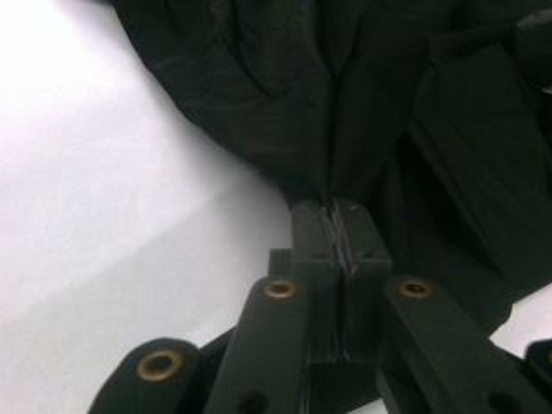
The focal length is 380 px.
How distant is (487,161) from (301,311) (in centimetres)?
17.2

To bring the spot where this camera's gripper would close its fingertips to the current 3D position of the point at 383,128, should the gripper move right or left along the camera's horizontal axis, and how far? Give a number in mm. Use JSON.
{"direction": "right", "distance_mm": 26}

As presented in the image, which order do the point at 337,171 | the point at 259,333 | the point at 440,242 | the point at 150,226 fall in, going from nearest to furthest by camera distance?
the point at 259,333 < the point at 337,171 < the point at 150,226 < the point at 440,242

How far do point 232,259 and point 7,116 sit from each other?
103 mm

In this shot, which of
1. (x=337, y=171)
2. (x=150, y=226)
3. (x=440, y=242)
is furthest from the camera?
(x=440, y=242)

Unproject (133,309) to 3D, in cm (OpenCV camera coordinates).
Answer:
(-4.7, 3.4, 12.5)

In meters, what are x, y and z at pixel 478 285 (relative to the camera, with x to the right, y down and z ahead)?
(0.089, 0.035, 0.161)

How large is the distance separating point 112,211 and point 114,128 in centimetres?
3.8

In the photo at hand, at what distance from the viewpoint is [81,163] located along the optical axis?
0.144 meters

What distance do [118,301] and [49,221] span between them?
0.124 feet

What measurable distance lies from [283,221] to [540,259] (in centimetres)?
12.7

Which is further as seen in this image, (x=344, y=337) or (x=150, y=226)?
(x=150, y=226)

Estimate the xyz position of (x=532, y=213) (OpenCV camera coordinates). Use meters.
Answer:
(0.129, 0.003, 0.183)

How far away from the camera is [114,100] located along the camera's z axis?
161mm

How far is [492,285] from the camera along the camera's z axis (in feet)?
0.534

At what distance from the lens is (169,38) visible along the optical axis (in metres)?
0.174

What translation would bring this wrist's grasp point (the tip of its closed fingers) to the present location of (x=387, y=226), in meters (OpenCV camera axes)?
(0.032, 0.001, 0.039)

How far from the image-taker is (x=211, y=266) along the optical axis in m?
0.137

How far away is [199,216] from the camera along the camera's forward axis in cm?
14.5

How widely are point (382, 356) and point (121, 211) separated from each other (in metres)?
0.105

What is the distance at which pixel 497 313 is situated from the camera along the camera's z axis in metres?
0.158

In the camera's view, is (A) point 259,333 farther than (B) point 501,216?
No

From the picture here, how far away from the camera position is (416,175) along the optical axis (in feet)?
0.580

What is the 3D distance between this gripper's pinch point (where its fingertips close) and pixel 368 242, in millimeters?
32

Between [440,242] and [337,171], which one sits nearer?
[337,171]

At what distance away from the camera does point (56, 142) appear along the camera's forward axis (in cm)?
14.6

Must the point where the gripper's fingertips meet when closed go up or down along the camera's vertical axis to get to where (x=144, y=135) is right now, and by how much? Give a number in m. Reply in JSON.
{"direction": "up", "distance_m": 0.037}
